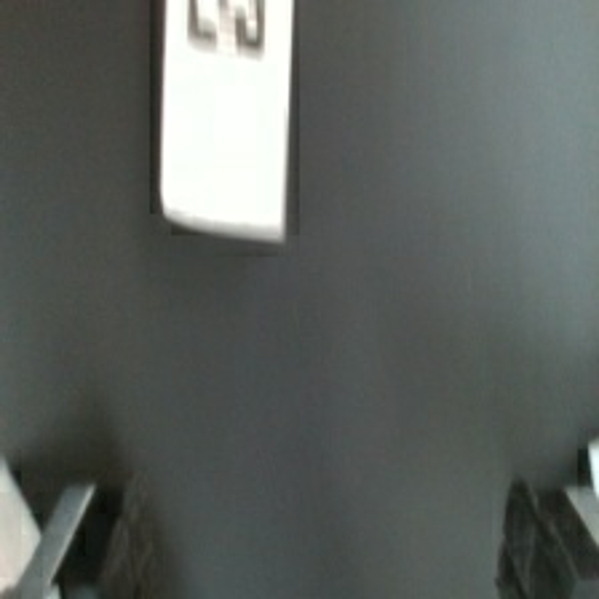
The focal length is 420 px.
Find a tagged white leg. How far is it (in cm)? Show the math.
Position in the image: (223, 121)
Edges: (158, 117), (289, 121)
Size in pixels = √((289 - 158)² + (121 - 117)²) = 131 px
Real size ≈ 3.3 cm
Depth = focal length × real size / size in pixels = 420 × 3.3 / 131 = 10.6 cm
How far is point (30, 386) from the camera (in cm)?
14.0
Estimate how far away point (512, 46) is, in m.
0.136
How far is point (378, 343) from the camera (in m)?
0.138
